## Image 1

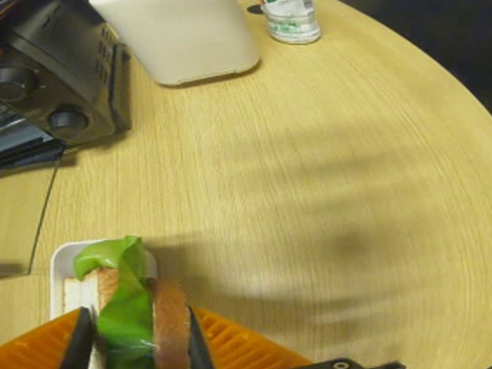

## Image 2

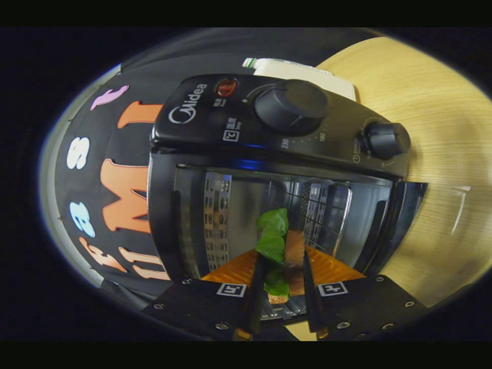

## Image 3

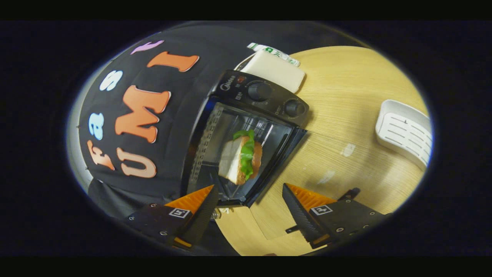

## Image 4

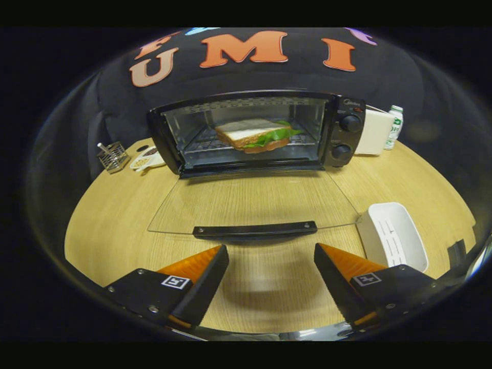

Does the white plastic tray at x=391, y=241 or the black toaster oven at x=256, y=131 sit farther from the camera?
The black toaster oven.
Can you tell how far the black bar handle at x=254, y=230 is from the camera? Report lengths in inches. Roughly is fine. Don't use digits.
Eight inches.
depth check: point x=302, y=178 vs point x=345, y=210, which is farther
Point x=302, y=178.
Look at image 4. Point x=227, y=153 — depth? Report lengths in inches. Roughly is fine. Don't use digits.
Fourteen inches.
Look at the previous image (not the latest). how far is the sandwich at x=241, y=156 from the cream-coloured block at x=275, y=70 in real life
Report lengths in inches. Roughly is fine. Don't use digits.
Nine inches.
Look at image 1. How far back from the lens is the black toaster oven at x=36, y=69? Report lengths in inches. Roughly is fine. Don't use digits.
Eight inches.
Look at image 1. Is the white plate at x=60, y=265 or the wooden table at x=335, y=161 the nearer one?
The white plate.
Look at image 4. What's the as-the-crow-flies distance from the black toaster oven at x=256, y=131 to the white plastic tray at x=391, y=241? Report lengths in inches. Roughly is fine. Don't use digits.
Twelve inches.
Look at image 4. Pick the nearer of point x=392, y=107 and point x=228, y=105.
Point x=228, y=105.
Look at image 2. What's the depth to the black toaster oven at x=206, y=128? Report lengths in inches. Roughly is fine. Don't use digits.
Three inches.
